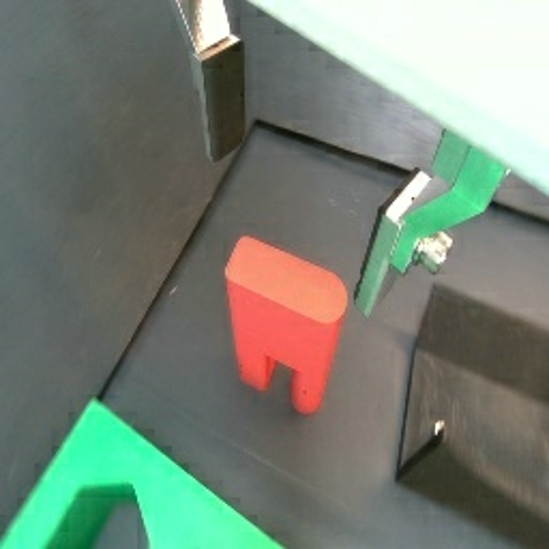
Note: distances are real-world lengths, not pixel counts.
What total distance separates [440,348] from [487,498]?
0.290 ft

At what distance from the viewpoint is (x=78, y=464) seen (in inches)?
7.14

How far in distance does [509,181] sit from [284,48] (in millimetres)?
248

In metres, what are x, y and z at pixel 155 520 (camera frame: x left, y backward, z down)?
(0.057, -0.170, 0.093)

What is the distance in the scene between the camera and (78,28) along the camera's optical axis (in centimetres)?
25.4

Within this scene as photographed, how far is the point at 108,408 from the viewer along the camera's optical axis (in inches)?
9.64

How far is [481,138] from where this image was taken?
0.065 m

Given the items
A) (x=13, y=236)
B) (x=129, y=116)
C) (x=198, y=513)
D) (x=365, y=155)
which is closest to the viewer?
(x=198, y=513)

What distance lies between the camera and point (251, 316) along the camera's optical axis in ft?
0.616

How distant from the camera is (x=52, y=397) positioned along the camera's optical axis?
0.726ft

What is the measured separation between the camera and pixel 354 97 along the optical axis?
0.348 m

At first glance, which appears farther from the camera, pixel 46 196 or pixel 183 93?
pixel 183 93

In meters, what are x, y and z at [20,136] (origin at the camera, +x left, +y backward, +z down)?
(0.166, -0.222, -0.070)

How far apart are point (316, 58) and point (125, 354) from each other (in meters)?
0.288

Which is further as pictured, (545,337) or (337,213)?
(337,213)

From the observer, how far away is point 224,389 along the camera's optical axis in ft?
0.826

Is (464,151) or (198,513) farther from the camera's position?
(198,513)

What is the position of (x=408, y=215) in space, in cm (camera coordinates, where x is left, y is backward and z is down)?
(-4.4, -10.5, -1.4)

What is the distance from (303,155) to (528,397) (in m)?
0.256

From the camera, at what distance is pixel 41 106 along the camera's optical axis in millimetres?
233

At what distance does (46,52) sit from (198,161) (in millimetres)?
129

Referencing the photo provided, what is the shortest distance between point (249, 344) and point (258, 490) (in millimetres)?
75

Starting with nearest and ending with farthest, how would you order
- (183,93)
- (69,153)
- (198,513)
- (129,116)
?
(198,513) < (69,153) < (129,116) < (183,93)
